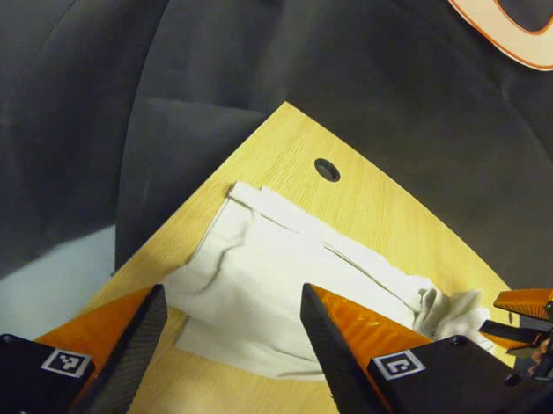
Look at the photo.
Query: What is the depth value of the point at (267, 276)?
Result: 11.1 in.
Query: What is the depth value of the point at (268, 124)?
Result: 18.7 in.
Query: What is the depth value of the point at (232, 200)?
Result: 12.6 in.
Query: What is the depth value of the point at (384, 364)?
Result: 2.9 in.
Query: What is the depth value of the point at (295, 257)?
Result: 12.5 in.
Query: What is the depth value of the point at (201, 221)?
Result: 11.4 in.
